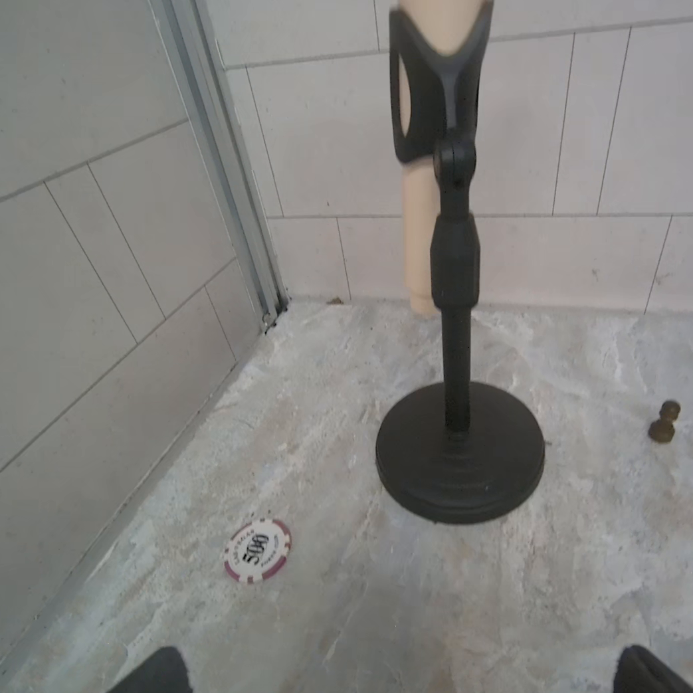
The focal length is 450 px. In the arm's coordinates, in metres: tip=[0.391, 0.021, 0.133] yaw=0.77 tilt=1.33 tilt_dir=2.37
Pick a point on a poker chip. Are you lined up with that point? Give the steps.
Poker chip: pixel (257, 549)
Spot straight below the gripper: below the picture
Gap right in the picture ~ -0.100 m
Gap up in the picture ~ 0.111 m
Picture right, in the arm's axes = (cos(yaw), sin(yaw)) = (cos(0.77), sin(0.77)) = (0.718, 0.696)
Picture up, in the arm's axes = (-sin(yaw), cos(yaw)) = (-0.696, 0.718)
Move = gap right * picture right + gap up * picture up = -0.100 * (0.718, 0.696) + 0.111 * (-0.696, 0.718) = (-0.149, 0.010) m
New position = tip + move = (0.391, 0.021) + (-0.149, 0.010) = (0.242, 0.031) m
Distance to move = sqrt((-0.149)**2 + 0.010**2) = 0.149 m
Lined up (within 0.02 m)? 0.149 >= 0.02, so no
